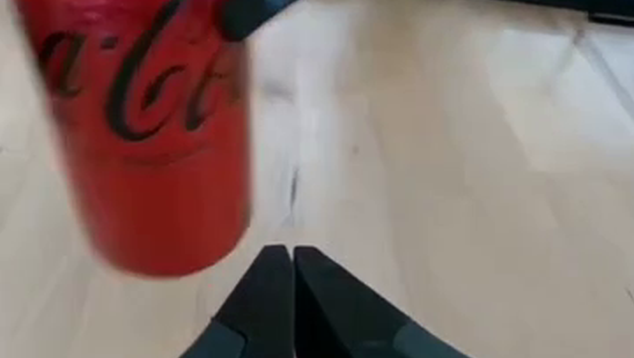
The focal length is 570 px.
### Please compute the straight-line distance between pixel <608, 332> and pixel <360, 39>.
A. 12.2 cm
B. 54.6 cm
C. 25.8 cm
C

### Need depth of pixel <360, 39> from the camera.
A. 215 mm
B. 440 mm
B

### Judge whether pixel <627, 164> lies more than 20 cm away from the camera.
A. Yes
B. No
A

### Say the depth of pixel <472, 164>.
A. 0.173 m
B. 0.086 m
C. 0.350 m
C

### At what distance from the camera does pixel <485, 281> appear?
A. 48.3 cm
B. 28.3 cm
B

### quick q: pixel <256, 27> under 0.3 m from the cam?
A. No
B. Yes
B

